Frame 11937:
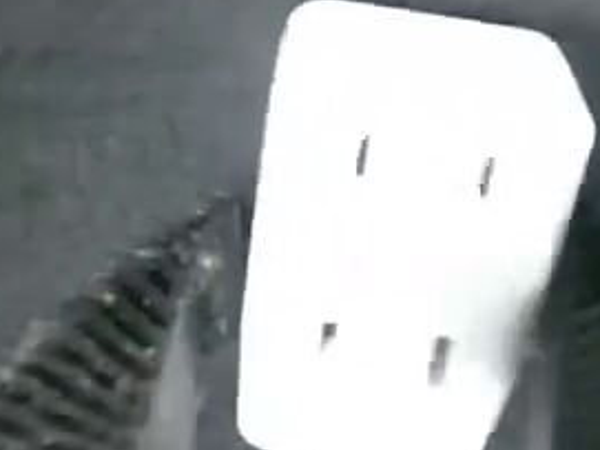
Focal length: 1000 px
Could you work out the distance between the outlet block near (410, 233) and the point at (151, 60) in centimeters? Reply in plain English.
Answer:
The real-world distance between the outlet block near (410, 233) and the point at (151, 60) is approximately 3.4 cm.
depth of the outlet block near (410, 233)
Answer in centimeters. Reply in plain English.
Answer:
The outlet block near (410, 233) appears at a camera distance of 10.2 cm.
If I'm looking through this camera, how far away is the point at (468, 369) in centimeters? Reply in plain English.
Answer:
The distance from the camera to the point at (468, 369) is 11.2 cm.
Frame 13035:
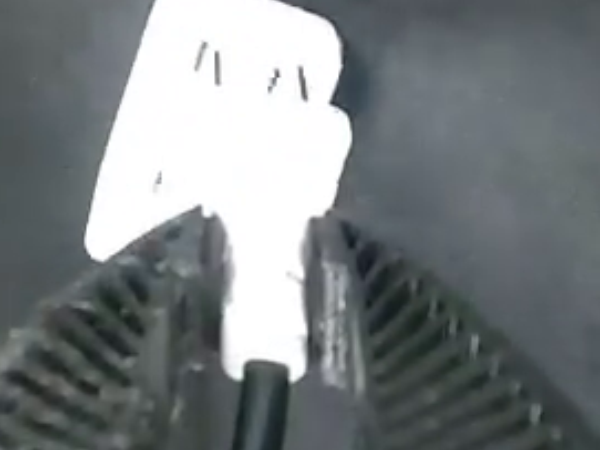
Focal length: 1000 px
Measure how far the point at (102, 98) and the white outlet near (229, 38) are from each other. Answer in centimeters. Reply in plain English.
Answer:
The estimated distance from the white outlet near (229, 38) to the point at (102, 98) is 3.6 cm.
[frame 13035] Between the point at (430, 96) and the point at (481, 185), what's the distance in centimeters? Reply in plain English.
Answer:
The real-world distance between the point at (430, 96) and the point at (481, 185) is approximately 1.9 cm.
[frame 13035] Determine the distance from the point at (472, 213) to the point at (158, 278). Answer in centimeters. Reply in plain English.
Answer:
Straight-line distance, the point at (472, 213) to the point at (158, 278): 8.3 cm.
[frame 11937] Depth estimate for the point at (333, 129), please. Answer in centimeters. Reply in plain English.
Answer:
The point at (333, 129) sits 9.6 cm from the camera.
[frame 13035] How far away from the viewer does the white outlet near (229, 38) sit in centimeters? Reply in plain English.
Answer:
From where the picture was taken, the white outlet near (229, 38) is about 15.9 cm away.
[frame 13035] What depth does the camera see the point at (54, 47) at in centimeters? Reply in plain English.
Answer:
Looking through the camera, the point at (54, 47) is about 18.0 cm away.
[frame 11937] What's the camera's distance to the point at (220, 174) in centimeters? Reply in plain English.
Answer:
Measured from the camera, the point at (220, 174) is 11.6 cm away.
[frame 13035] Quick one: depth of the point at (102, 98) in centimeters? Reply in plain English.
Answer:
The point at (102, 98) is at a depth of 18.3 cm.
